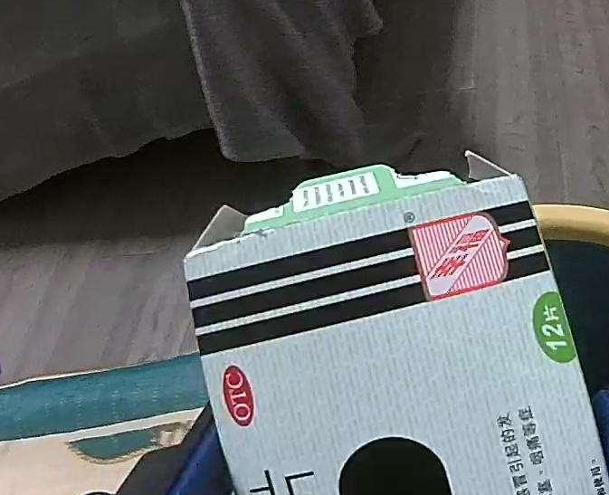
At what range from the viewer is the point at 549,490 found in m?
0.086

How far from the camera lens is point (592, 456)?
3.40 inches

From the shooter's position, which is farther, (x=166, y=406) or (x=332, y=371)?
(x=166, y=406)

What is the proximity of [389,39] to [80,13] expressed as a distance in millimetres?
574

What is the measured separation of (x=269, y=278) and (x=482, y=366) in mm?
42

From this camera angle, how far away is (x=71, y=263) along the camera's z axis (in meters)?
0.919

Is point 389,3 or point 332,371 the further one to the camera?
point 389,3

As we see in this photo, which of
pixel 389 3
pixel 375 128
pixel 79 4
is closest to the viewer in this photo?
pixel 79 4

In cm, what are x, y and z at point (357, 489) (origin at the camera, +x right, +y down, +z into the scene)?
(0.8, 4.3, 9.3)

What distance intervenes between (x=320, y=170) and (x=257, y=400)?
0.676 metres

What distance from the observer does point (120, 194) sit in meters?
0.984

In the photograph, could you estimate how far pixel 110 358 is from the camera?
29.27 inches

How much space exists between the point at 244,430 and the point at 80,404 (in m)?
0.333

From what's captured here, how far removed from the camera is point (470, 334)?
9.6 cm

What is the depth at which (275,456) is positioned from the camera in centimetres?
9.7

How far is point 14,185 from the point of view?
96.5 centimetres

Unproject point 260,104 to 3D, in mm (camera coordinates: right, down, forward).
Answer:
(-53, -158, 610)

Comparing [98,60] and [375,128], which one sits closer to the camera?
[98,60]

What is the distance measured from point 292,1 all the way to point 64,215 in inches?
25.81

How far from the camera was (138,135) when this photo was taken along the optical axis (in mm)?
758

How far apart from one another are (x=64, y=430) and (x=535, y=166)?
609 mm

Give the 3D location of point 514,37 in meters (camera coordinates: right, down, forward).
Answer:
(0.347, -0.366, 0.860)

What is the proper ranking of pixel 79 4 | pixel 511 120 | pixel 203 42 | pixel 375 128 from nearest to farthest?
1. pixel 203 42
2. pixel 79 4
3. pixel 511 120
4. pixel 375 128
